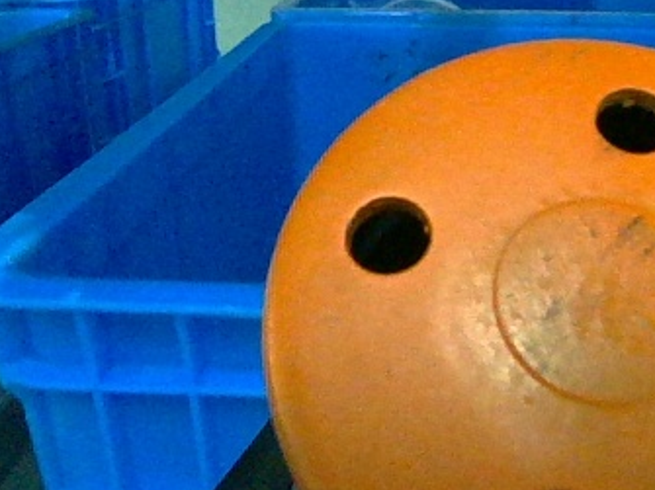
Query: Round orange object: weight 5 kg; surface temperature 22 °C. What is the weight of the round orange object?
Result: 5 kg
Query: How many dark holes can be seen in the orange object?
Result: Two dark holes can be seen, one of them cut off by the edge of the photo.
Query: From the camera's point of view, is the round orange cap near column 603, row 358 or pixel column 28, row 364 farther away?
Result: pixel column 28, row 364
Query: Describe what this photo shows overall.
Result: A round orange object with dark holes and a scuffed circular centre fills much of the right side, close to the camera. Behind it is an open blue plastic crate with a ribbed outer wall, and more blue plastic containers are partly visible in the background.
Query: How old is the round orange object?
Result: The photo can't show how old the orange object is, so I can't tell.
